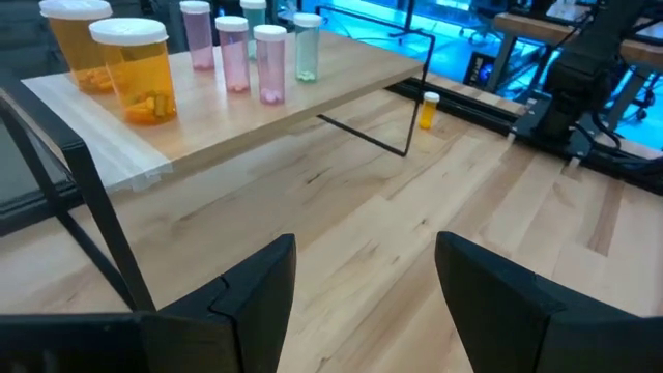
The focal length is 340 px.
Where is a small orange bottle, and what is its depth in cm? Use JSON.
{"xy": [431, 97], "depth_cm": 57.7}
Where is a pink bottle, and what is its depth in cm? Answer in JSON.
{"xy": [270, 34], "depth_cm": 26.4}
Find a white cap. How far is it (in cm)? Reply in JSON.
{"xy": [114, 31], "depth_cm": 21.5}
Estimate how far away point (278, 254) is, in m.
0.09
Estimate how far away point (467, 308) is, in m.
0.09
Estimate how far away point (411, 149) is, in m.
0.55
